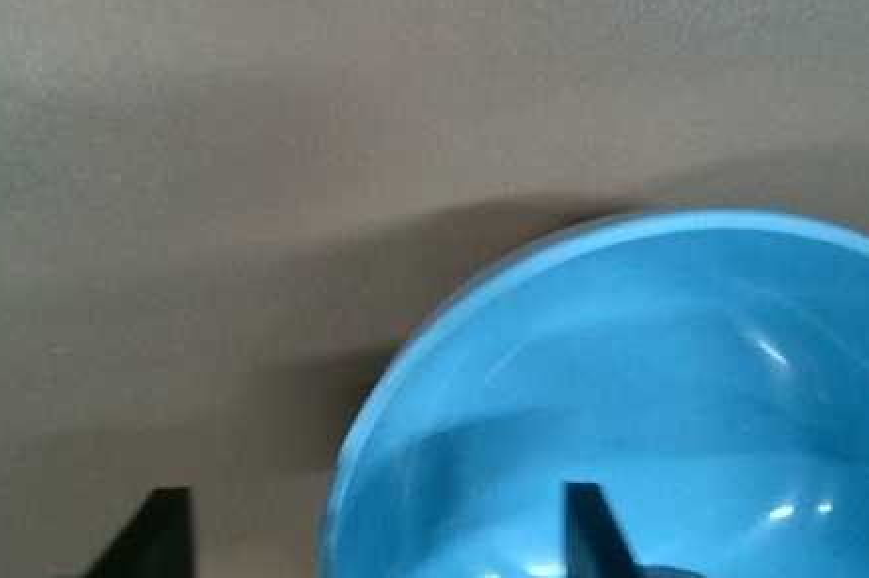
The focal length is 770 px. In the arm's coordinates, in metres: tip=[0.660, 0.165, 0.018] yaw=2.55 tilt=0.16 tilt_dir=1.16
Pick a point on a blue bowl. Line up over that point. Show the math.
Blue bowl: at (806, 426)
Where the gripper would land: (379, 512)
Offset right in the picture ≈ 0.101 m
Offset up in the picture ≈ 0.007 m
Picture right, in the arm's axes = (cos(yaw), sin(yaw)) = (cos(2.55), sin(2.55)) = (-0.830, 0.558)
Picture up, in the arm's axes = (-sin(yaw), cos(yaw)) = (-0.558, -0.830)
Move = offset right × picture right + offset up × picture up = 0.101 × (-0.830, 0.558) + 0.007 × (-0.558, -0.830) = (-0.088, 0.051) m
New position = tip + move = (0.660, 0.165) + (-0.088, 0.051) = (0.572, 0.216) m
Length of the move = √((-0.088)² + 0.051²) = 0.102 m
Already lined up (within 0.02 m)? 0.102 ≥ 0.02, so no
